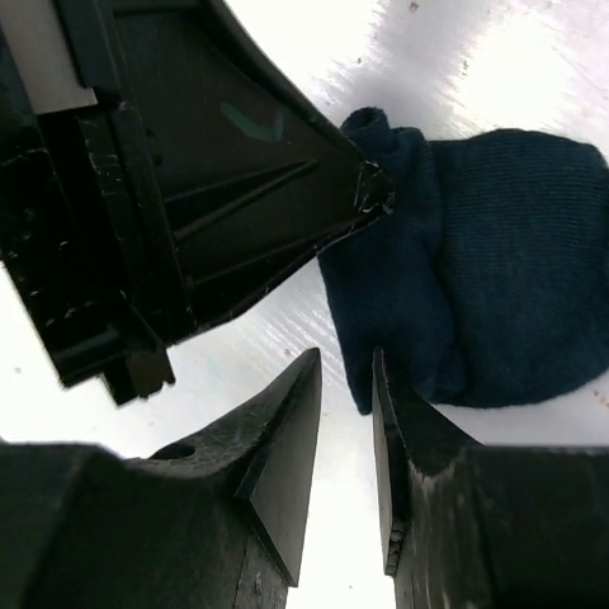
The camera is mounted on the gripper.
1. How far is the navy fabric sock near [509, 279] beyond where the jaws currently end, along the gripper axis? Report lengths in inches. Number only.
0.8
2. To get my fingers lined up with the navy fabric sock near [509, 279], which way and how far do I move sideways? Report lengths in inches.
1.9 to the right
